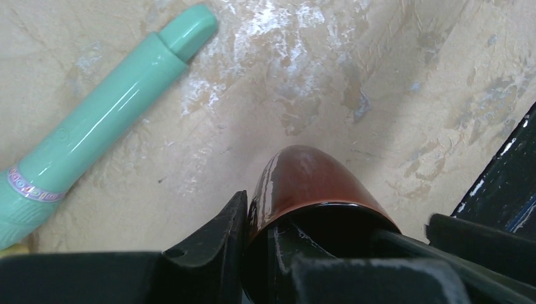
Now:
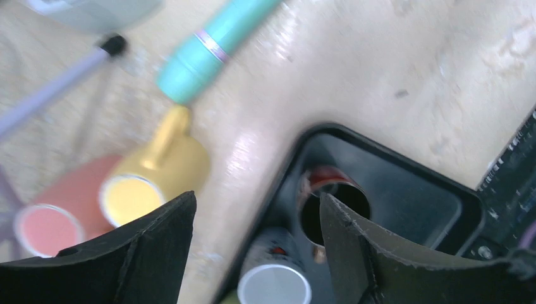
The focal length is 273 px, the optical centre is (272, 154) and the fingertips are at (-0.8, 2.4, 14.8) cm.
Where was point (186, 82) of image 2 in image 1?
[1, 238]
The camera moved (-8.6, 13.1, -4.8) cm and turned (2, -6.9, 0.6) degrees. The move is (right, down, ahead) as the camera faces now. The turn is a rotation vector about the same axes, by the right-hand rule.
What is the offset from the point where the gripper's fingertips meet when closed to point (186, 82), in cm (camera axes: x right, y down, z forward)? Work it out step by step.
Same point in image 1: (1, 238)
Lens distortion: small
With the camera's turn undone = (1, 238) rotated by (-2, 6.9, -0.6) degrees = (58, 242)
Shift in y = 242 − 82 = 160 px
Pixels from centre = 242 − 154 = 88 px
Depth = (focal length × move down − pixels from centre × move ahead) / shift = (273 × 13.1 − 88 × (-4.8)) / 160 = (3576.3 − (-422.4)) / 160 = 3998.7 / 160 = 25.0 cm
Right of the camera = (x − centre x) × depth / focal length = (186 − 272) × 25.0 / 273 = -7.9 cm
Down from the camera = (y − centre y) × depth / focal length = (82 − 154) × 25.0 / 273 = -6.6 cm
From the fingertips = (right, down, depth) − fingertips = (-7.9, -6.6, 25.0) − (-0.8, 2.4, 14.8) = (-7.1, -9.0, 10.2) cm
Between the fingers? no
